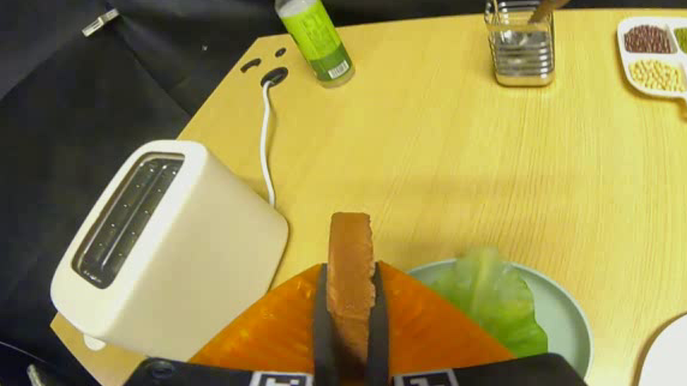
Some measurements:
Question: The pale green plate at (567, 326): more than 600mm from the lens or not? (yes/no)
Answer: No.

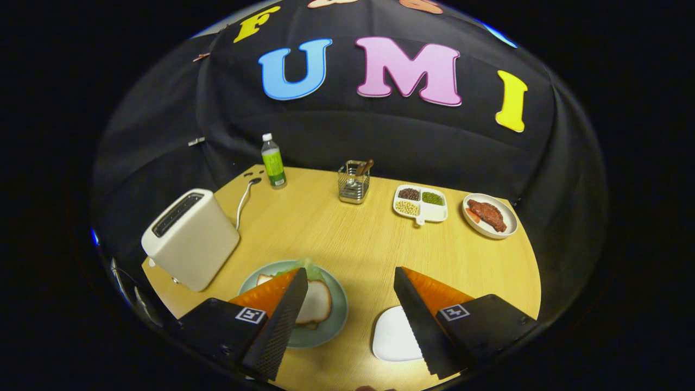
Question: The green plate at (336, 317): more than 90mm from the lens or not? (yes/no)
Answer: Yes.

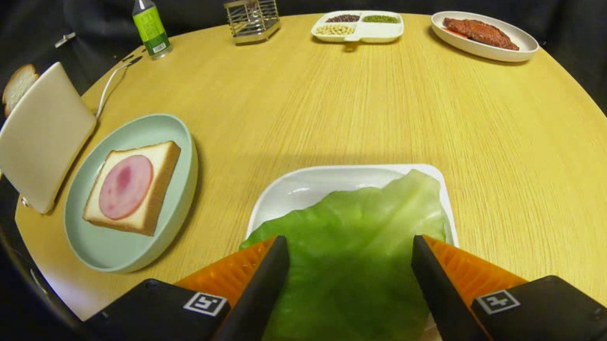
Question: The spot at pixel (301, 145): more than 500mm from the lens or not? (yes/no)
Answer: No.

